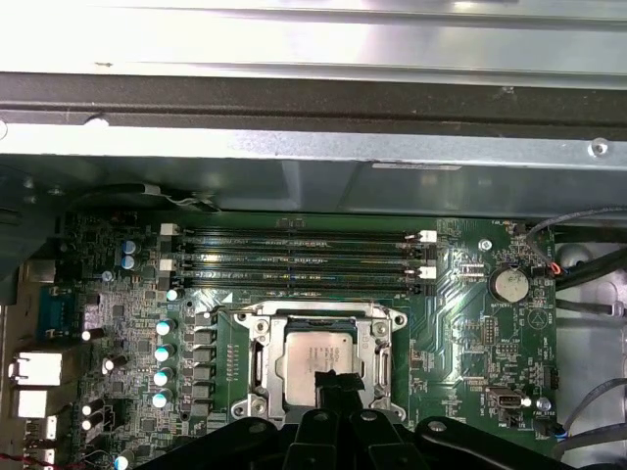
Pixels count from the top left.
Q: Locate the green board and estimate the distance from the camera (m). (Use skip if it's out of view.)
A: (470,343), 0.232 metres
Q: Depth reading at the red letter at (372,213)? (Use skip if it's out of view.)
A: skip
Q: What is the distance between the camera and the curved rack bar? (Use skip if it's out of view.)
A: skip
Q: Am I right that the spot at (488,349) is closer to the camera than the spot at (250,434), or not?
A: no
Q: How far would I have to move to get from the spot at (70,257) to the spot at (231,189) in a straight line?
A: 0.114 metres
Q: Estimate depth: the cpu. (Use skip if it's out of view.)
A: 0.223 metres
